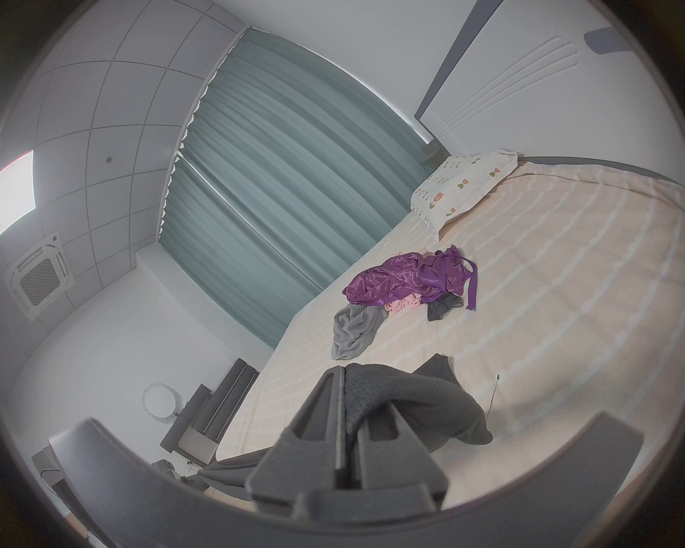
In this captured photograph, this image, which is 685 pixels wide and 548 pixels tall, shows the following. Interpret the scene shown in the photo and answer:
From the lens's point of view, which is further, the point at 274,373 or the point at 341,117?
the point at 341,117

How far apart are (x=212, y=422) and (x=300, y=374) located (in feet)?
7.169

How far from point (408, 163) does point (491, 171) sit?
1007 mm

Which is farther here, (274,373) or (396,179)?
(396,179)

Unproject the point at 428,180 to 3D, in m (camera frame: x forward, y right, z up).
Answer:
(0.997, 0.529, 0.573)

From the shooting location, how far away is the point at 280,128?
1342mm

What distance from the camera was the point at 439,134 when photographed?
84.4 cm

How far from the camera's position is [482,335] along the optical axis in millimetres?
271

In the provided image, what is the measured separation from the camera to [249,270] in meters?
2.133

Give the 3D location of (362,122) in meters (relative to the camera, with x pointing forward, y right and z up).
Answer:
(1.242, 0.165, 1.242)

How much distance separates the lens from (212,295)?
254.9cm

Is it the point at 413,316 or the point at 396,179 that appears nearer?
the point at 413,316

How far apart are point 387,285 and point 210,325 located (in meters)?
2.856

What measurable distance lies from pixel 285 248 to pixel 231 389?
2.102 meters

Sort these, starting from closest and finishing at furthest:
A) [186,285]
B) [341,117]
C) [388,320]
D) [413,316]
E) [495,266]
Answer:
[495,266] → [413,316] → [388,320] → [341,117] → [186,285]

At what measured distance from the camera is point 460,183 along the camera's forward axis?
57.7 centimetres

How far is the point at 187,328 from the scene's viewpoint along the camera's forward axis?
2.284m

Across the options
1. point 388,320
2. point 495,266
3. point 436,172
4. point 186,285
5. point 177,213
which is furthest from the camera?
point 186,285

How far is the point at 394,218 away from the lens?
5.124ft

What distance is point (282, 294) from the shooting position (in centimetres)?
220.6

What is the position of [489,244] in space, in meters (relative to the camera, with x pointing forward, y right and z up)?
(0.395, 0.378, 0.076)

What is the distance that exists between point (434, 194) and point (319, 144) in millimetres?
1167

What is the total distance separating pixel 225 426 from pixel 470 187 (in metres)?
3.152
